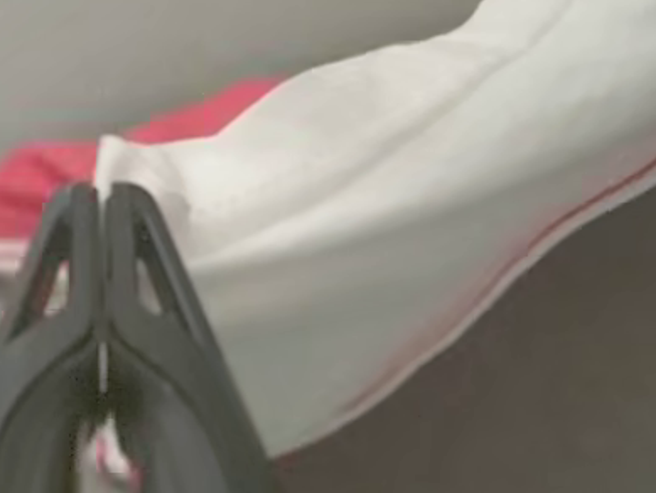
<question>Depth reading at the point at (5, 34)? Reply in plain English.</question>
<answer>Its depth is about 26.1 inches.</answer>
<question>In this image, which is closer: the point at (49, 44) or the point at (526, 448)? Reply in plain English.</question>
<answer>The point at (526, 448).</answer>
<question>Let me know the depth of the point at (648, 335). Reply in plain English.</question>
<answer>I'd estimate 12.0 inches.</answer>
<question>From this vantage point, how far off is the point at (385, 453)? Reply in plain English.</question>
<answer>The depth is 10.1 inches.</answer>
